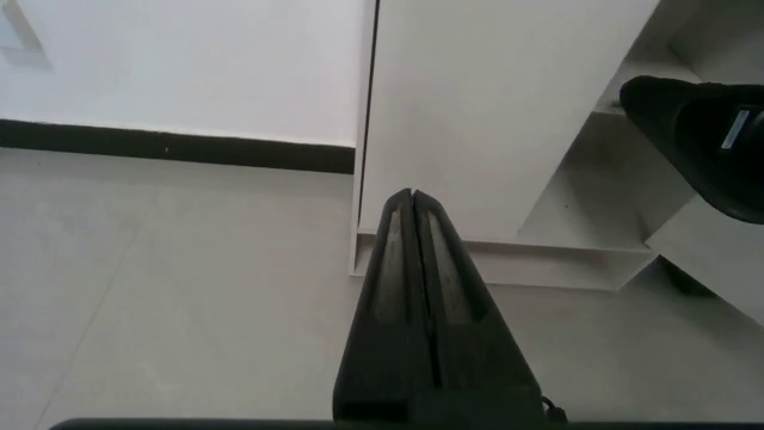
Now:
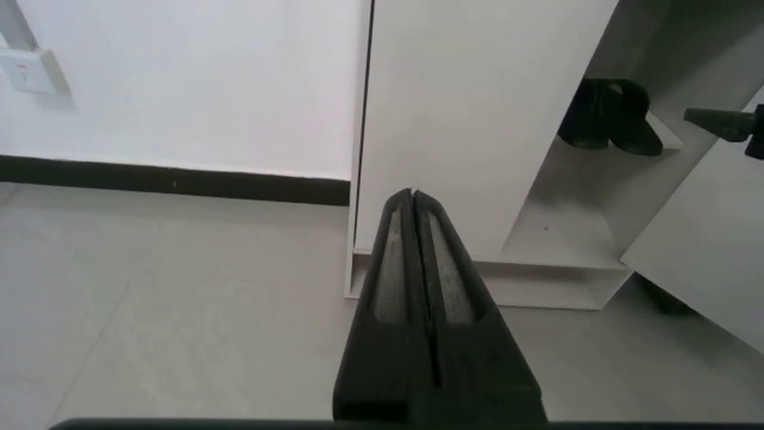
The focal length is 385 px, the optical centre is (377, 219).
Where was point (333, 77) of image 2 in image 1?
[337, 32]
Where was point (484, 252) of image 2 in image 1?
[500, 234]
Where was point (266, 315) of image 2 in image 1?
[267, 294]
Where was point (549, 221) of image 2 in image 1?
[571, 198]
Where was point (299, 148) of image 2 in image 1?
[299, 112]
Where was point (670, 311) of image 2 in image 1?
[692, 292]
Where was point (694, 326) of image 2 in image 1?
[714, 309]
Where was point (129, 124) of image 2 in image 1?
[112, 85]
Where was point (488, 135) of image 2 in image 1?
[515, 110]
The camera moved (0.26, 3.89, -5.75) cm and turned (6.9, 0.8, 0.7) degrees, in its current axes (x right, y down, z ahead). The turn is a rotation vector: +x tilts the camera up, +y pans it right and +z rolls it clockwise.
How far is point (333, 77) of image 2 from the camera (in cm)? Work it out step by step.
Match in image 1: (337, 32)
Lens distortion: small
With the camera's turn undone = (337, 32) rotated by (-6.9, -0.8, -0.7) degrees = (332, 87)
Disparity in y = 87 - 77 = 10 px
Pixels from centre = 87 - 219 = -132 px
Depth = (focal length * move down - pixels from centre * move ahead) / disparity = (385 * 3.89 - (-132) * (-5.75)) / 10 = (1497.65 - 759) / 10 = 738.65 / 10 = 73.9 cm
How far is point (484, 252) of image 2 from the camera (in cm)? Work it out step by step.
Match in image 1: (500, 234)
Lens distortion: small
With the camera's turn undone = (500, 234) rotated by (-6.9, -0.8, -0.7) degrees = (496, 279)
Disparity in y = 279 - 252 = 27 px
Pixels from centre = 279 - 219 = 60 px
Depth = (focal length * move down - pixels from centre * move ahead) / disparity = (385 * 3.89 - 60 * (-5.75)) / 27 = (1497.65 - (-345)) / 27 = 1842.65 / 27 = 68.2 cm
